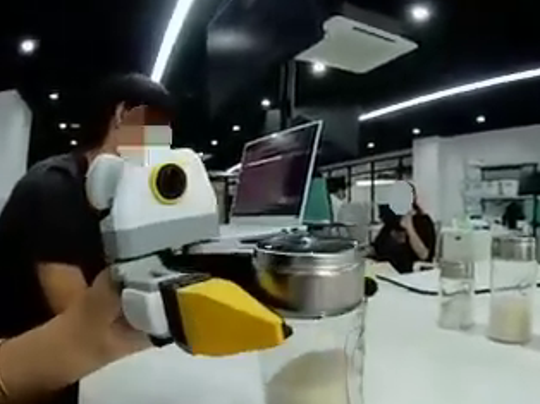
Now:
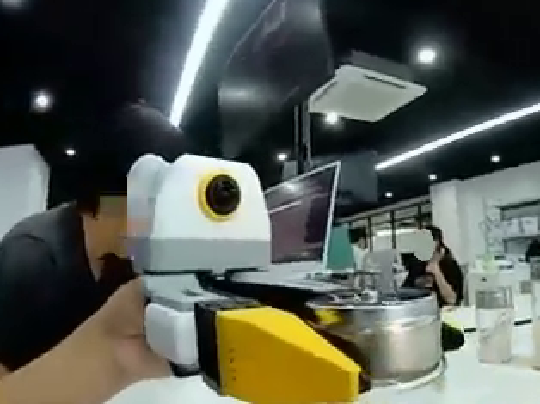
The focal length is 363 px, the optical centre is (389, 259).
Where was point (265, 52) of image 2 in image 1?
[257, 3]
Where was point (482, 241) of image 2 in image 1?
[459, 199]
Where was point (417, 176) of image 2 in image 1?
[400, 129]
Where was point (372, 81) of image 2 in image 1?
[362, 33]
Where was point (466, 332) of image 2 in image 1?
[432, 294]
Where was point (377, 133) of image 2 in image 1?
[363, 85]
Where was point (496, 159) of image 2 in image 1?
[481, 119]
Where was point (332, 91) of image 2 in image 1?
[321, 42]
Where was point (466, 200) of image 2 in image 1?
[448, 157]
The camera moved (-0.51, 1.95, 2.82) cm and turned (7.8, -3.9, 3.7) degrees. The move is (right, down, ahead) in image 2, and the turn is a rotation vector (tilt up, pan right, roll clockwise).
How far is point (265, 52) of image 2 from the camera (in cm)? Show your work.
In image 1: (257, 3)
Lens distortion: too large to triangulate
Depth by eye ~ 77.4 cm
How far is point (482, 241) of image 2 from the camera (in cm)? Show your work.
In image 1: (459, 199)
Lens distortion: small
Without the rotation = (459, 199) rotated by (-7.8, 3.9, -3.7) degrees = (481, 243)
Disparity in y = 243 - 241 = 2 px, too small to triangulate
Depth by eye ~ 564.0 cm
